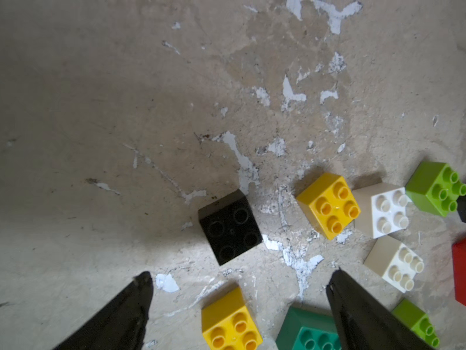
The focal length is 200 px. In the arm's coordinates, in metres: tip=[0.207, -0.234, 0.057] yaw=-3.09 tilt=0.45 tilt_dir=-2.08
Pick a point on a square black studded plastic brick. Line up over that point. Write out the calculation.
Square black studded plastic brick: pixel (227, 220)
Spot straight below the gripper: (234, 254)
Offset right in the picture ≈ -0.004 m
Offset up in the picture ≈ 0.020 m
Picture right, in the arm's axes = (cos(yaw), sin(yaw)) = (cos(-3.09), sin(-3.09)) = (-0.999, -0.052)
Picture up, in the arm's axes = (-sin(yaw), cos(yaw)) = (0.052, -0.999)
Move = offset right × picture right + offset up × picture up = -0.004 × (-0.999, -0.052) + 0.020 × (0.052, -0.999) = (0.005, -0.020) m
Target = tip + move = (0.207, -0.234) + (0.005, -0.020) = (0.212, -0.254) m
Distance to move = √(0.005² + (-0.020)²) = 0.021 m
Lined up already (within 0.02 m)? 0.021 ≥ 0.02, so no
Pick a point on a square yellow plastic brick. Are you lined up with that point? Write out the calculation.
Square yellow plastic brick: pixel (330, 207)
Spot straight below the gripper: (234, 254)
Offset right in the picture ≈ 0.065 m
Offset up in the picture ≈ 0.024 m
Picture right, in the arm's axes = (cos(yaw), sin(yaw)) = (cos(-3.09), sin(-3.09)) = (-0.999, -0.052)
Picture up, in the arm's axes = (-sin(yaw), cos(yaw)) = (0.052, -0.999)
Move = offset right × picture right + offset up × picture up = 0.065 × (-0.999, -0.052) + 0.024 × (0.052, -0.999) = (-0.064, -0.027) m
Target = tip + move = (0.207, -0.234) + (-0.064, -0.027) = (0.143, -0.261) m
Distance to move = √((-0.064)² + (-0.027)²) = 0.069 m
Lined up (within 0.02 m)? 0.069 ≥ 0.02, so no
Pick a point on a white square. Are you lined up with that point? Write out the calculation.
White square: pixel (392, 260)
Spot straight below the gripper: (234, 254)
Offset right in the picture ≈ 0.130 m
Offset up in the picture ≈ -0.023 m
Picture right, in the arm's axes = (cos(yaw), sin(yaw)) = (cos(-3.09), sin(-3.09)) = (-0.999, -0.052)
Picture up, in the arm's axes = (-sin(yaw), cos(yaw)) = (0.052, -0.999)
Move = offset right × picture right + offset up × picture up = 0.130 × (-0.999, -0.052) + (-0.023) × (0.052, -0.999) = (-0.131, 0.016) m
Target = tip + move = (0.207, -0.234) + (-0.131, 0.016) = (0.076, -0.218) m
Distance to move = √((-0.131)² + 0.016²) = 0.132 m
Lined up (within 0.02 m)? 0.132 ≥ 0.02, so no
